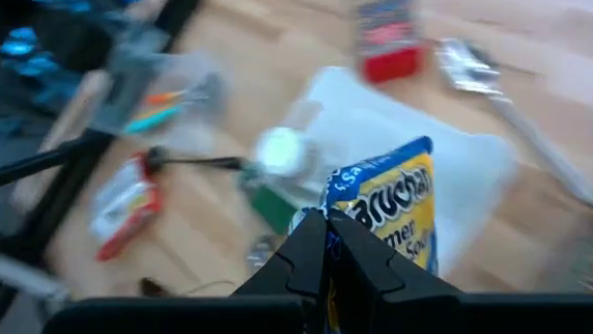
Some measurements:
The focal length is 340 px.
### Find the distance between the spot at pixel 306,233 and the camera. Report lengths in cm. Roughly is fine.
9

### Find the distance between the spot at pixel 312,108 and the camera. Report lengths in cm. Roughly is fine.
37

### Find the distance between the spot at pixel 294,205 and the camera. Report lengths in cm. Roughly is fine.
36

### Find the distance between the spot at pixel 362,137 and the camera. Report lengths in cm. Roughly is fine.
39

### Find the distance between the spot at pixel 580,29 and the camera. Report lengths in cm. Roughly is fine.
32

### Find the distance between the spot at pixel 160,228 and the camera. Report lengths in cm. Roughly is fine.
50

